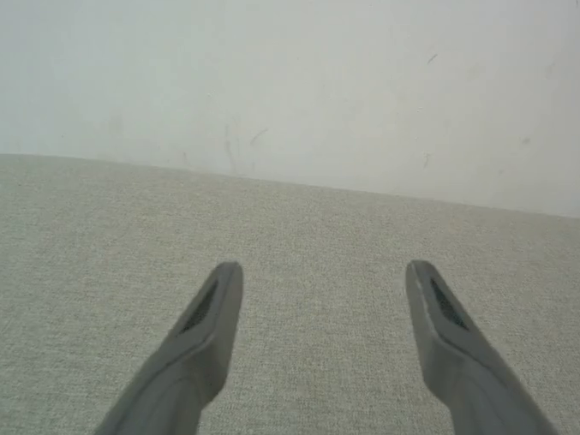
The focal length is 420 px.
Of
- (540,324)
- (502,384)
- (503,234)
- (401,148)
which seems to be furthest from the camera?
(401,148)

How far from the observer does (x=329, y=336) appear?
236 millimetres

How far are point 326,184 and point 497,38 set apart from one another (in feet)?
0.907

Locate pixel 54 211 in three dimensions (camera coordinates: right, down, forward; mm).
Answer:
(-177, -4, 337)

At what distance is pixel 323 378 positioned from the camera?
21.2 cm

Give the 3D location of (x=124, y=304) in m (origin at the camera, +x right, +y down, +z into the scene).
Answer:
(-0.093, 0.050, 0.251)

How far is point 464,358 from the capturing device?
7.1 cm

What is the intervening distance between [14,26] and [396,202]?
0.468 meters

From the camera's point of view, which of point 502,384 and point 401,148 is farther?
point 401,148

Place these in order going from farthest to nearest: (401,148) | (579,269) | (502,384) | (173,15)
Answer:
(401,148) > (173,15) > (579,269) > (502,384)

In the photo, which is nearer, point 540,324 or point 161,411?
point 161,411

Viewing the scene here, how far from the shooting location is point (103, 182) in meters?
0.390

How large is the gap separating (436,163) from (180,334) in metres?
0.522

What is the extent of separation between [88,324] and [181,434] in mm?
188

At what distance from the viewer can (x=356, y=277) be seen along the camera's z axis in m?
0.284

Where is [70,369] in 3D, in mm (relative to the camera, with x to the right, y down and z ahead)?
(-104, 73, 213)

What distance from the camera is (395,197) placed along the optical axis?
411 mm

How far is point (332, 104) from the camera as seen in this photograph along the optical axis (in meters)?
0.520

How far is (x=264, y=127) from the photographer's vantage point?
21.37 inches

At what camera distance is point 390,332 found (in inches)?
9.47

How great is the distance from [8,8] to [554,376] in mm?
620

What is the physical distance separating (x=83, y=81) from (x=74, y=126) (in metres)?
0.062
